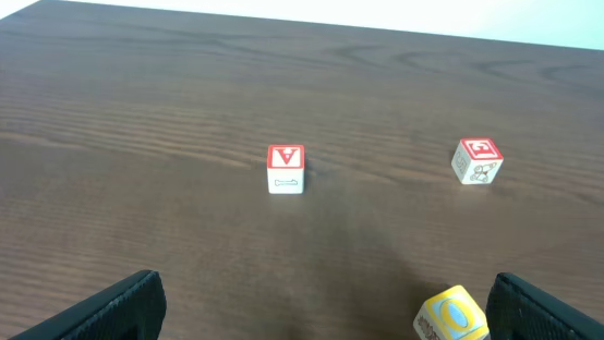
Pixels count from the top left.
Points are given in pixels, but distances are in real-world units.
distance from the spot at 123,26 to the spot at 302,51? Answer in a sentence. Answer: The distance is about 28.1 cm.
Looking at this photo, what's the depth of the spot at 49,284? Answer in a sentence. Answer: Its depth is about 24.8 cm.
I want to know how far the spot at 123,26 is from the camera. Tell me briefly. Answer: Looks like 55.0 cm.
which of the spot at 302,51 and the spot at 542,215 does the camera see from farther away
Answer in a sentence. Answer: My answer is the spot at 302,51.
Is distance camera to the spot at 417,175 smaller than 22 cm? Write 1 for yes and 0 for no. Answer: 0
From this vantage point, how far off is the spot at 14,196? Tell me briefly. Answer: Approximately 30.4 cm.
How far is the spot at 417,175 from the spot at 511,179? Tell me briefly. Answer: 9.3 cm
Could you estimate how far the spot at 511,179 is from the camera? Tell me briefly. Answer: Roughly 32.5 cm.
